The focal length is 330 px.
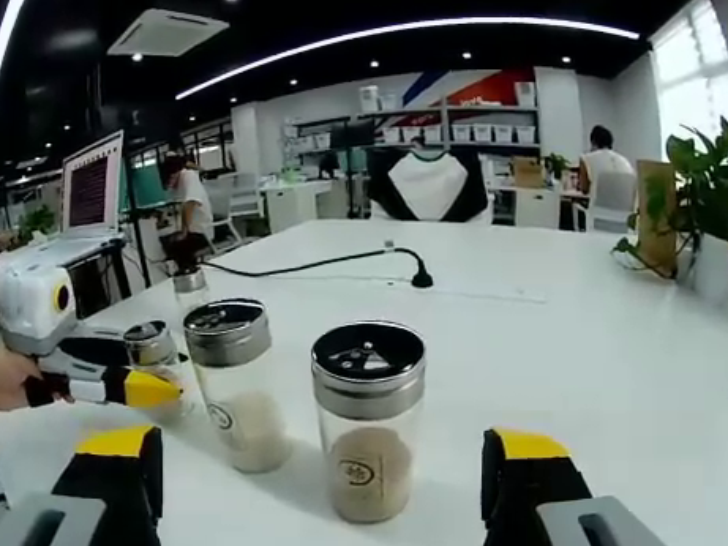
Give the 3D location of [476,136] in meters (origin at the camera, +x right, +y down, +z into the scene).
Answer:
(1.658, -1.958, 4.348)

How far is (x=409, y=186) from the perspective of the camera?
1.272 meters

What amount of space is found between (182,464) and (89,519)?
207mm

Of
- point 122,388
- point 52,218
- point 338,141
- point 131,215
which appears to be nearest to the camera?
point 122,388

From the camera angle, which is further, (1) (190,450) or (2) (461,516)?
(1) (190,450)

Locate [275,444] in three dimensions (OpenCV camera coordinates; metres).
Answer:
(-0.059, 0.120, 0.204)

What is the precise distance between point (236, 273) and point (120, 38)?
9.771 feet

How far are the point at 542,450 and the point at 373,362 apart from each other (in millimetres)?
80

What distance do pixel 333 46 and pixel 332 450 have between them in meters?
5.474

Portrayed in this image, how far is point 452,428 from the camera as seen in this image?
243 millimetres

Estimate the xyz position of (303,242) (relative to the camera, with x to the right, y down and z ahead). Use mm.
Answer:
(-164, -85, 902)

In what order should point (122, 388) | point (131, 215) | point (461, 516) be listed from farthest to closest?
point (131, 215) > point (122, 388) > point (461, 516)

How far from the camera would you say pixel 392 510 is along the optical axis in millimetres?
164

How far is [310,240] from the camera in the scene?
0.914 m

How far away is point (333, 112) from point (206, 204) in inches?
154.93

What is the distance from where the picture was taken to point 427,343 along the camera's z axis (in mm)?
373

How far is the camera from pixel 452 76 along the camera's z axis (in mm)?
4537

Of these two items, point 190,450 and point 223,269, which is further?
point 223,269

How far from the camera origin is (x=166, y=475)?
0.608ft

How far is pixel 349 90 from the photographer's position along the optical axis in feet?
16.788

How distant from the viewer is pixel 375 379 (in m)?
0.130

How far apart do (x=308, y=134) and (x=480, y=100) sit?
2978mm

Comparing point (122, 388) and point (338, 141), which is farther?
point (338, 141)
